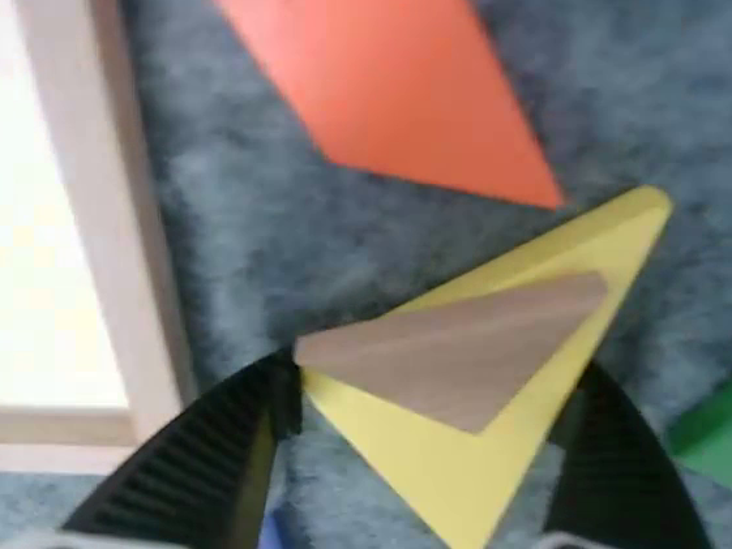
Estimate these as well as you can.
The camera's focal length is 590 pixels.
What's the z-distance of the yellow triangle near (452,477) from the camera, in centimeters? Approx. 11.7 cm
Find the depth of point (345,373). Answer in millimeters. Approx. 106 mm
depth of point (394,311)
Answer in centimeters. Approx. 10.8 cm
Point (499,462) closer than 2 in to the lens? No
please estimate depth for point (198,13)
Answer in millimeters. Approx. 82 mm
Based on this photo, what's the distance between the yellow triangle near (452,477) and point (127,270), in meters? Approx. 0.072 m
